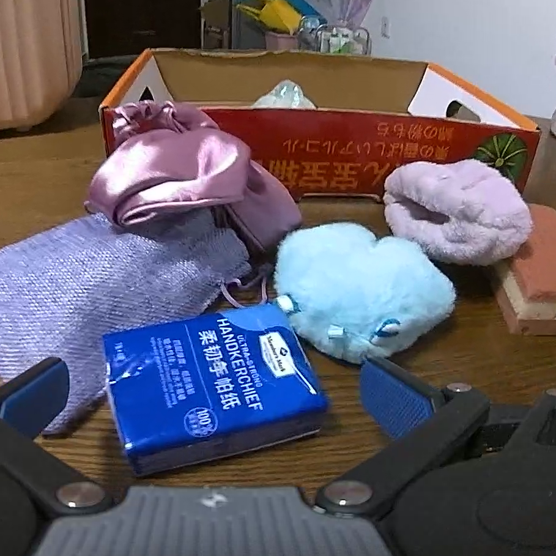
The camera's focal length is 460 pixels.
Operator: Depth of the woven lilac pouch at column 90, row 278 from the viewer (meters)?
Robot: 0.195 meters
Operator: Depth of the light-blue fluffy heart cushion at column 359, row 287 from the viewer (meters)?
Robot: 0.187 meters
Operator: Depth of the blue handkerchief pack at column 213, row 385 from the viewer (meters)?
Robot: 0.158 meters
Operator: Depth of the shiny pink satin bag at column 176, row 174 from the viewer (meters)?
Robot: 0.215 meters
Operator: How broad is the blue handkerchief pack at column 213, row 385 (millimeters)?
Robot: 75 millimeters
